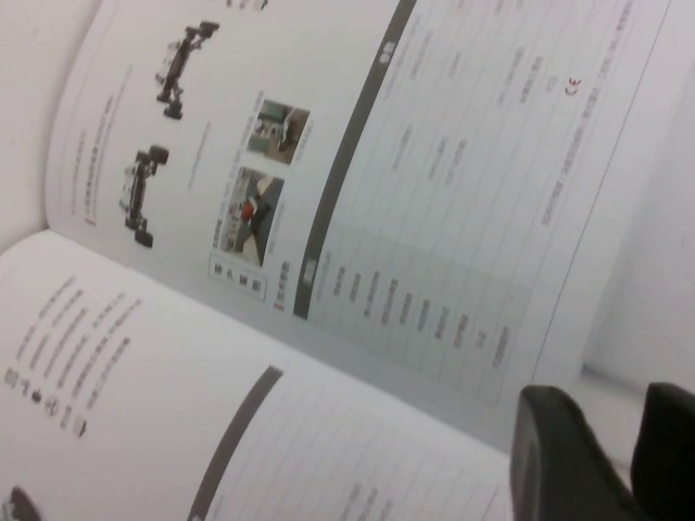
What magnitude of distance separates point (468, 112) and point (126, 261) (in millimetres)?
199

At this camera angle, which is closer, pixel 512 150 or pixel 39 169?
pixel 512 150

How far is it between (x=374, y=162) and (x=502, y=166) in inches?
2.14

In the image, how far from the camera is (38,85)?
0.35 metres

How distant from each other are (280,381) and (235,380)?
0.02m

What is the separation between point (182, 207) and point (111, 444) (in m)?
0.12

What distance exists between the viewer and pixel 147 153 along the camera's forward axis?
334mm

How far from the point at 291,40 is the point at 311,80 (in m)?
0.02

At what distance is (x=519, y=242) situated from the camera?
0.26m

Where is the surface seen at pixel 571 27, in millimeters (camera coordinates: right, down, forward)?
(90, -95, 260)

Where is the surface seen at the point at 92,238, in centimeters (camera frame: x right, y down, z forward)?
(-13.9, -1.7, 36.5)

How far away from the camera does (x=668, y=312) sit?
0.774 feet

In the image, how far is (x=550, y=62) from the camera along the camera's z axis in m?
0.26

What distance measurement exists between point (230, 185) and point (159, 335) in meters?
0.08

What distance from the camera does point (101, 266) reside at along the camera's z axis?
1.185ft

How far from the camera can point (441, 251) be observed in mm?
269

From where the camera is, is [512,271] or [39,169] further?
[39,169]

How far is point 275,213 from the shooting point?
299mm

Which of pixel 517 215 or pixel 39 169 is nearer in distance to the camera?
pixel 517 215

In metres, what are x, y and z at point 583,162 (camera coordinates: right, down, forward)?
(0.091, -0.041, 0.252)

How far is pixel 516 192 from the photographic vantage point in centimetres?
26.0
